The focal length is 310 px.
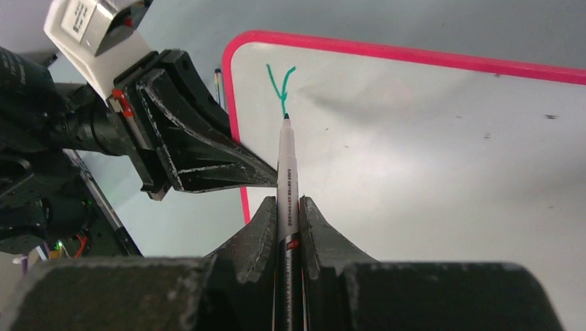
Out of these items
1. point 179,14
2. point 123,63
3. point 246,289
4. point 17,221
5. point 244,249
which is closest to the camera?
point 246,289

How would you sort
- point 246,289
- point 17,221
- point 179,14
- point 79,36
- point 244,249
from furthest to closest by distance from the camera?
point 179,14 > point 17,221 > point 79,36 > point 244,249 > point 246,289

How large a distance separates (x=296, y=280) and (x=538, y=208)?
0.604 ft

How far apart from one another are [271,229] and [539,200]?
0.187 metres

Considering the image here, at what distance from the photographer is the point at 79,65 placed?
0.188m

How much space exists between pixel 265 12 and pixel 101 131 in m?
0.303

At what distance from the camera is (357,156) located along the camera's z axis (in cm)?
22.0

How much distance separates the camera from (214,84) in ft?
1.445

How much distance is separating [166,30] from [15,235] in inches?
13.00

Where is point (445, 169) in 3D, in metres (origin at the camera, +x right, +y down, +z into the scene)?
(0.099, 0.003, 0.204)

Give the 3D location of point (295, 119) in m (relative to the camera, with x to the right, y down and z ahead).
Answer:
(0.001, -0.032, 0.216)

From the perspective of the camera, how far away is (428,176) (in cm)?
21.2

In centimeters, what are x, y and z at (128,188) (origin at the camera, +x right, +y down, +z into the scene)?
(-23.5, 3.3, 44.5)

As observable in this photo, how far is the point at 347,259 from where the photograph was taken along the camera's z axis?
0.080 m

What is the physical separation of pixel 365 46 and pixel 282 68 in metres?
0.051

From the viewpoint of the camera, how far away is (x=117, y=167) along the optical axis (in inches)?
17.82

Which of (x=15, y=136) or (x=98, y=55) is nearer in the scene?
(x=98, y=55)

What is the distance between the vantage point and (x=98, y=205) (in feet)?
1.463

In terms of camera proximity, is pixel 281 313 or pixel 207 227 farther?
pixel 207 227

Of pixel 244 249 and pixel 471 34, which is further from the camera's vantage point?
pixel 471 34

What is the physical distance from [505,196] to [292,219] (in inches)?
6.26

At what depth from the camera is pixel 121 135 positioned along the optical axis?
8.55 inches

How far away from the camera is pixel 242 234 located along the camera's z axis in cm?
9.8
